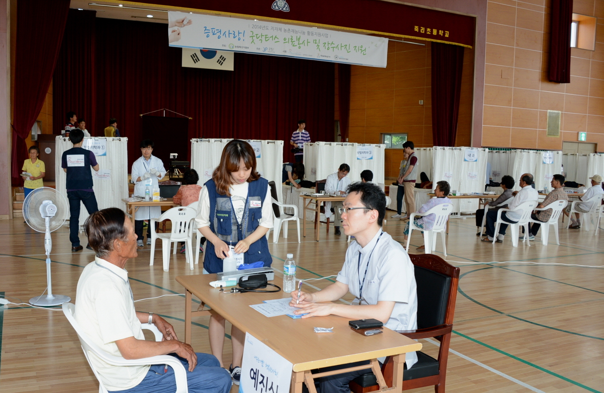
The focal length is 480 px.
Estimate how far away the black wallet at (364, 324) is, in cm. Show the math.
Edge pixels: (349, 325), (382, 322)
Actual size ≈ 13.3 cm
Size in pixels = √((382 − 349)² + (325 − 322)²) = 33 px
Distance from the camera = focal length × actual size / size in pixels = 480 × 13.3 / 33 = 193.5 cm
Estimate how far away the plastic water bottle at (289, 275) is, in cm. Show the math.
Edge pixels: (290, 253), (289, 292)
Actual size ≈ 20.4 cm
Size in pixels = √((290 − 289)² + (292 − 253)²) = 39 px
Distance from the camera = focal length × actual size / size in pixels = 480 × 20.4 / 39 = 251.1 cm
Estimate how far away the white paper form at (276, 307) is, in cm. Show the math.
Edge pixels: (249, 305), (290, 301)
Actual size ≈ 18.4 cm
Size in pixels = √((290 − 249)² + (305 − 301)²) = 41 px
Distance from the camera = focal length × actual size / size in pixels = 480 × 18.4 / 41 = 215.4 cm
